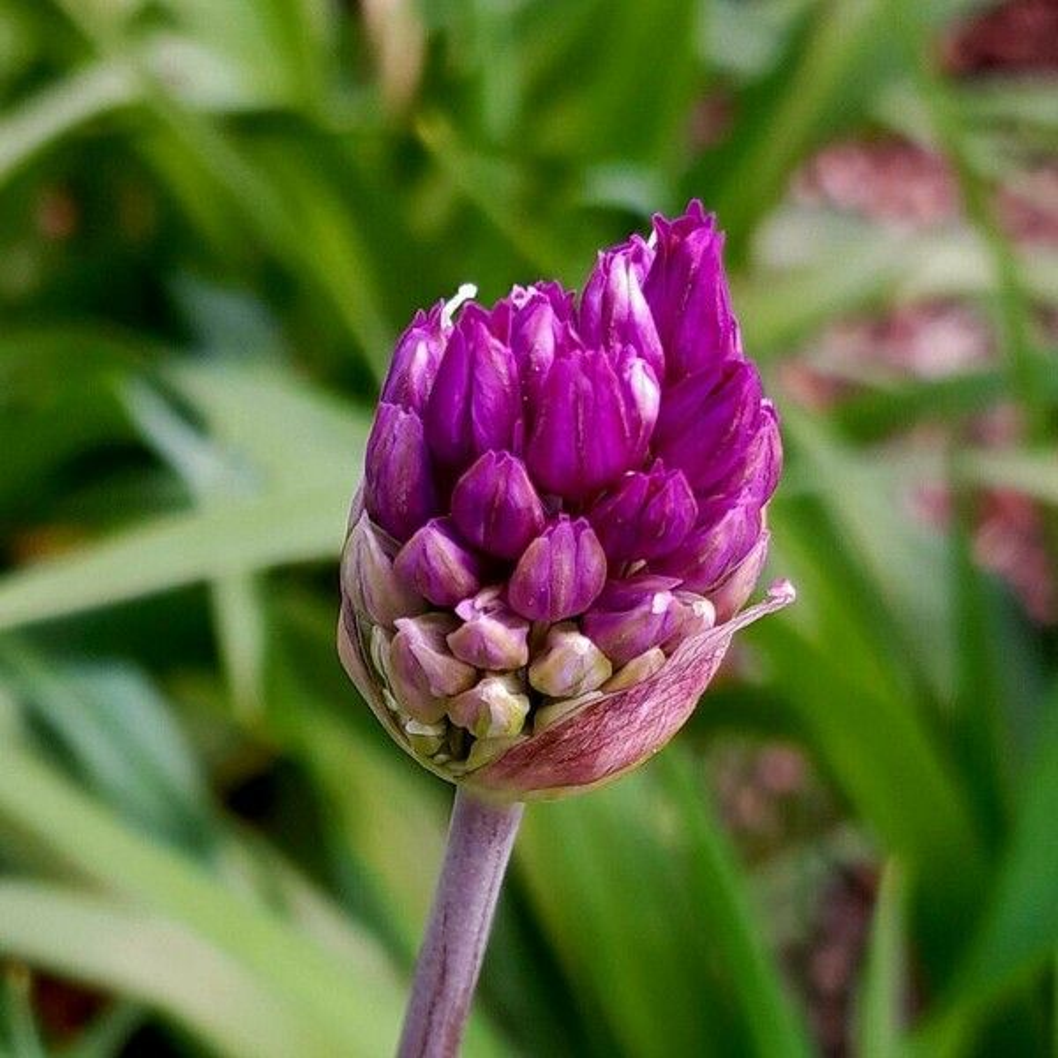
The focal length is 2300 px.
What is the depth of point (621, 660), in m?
0.170
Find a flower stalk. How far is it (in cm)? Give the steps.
Location: (457, 924)
Edge pixels: (425, 1055), (489, 801)
Apparent span = sqrt((489 - 425)^2 + (1055 - 801)^2) = 262 px
Real span ≈ 2.1 cm
Distance = focal length * real span / apparent span = 2300 * 2.1 / 262 = 18.4 cm
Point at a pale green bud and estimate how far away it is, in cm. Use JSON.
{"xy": [376, 577], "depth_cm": 17.1}
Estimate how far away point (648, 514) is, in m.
0.168
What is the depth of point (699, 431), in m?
0.171
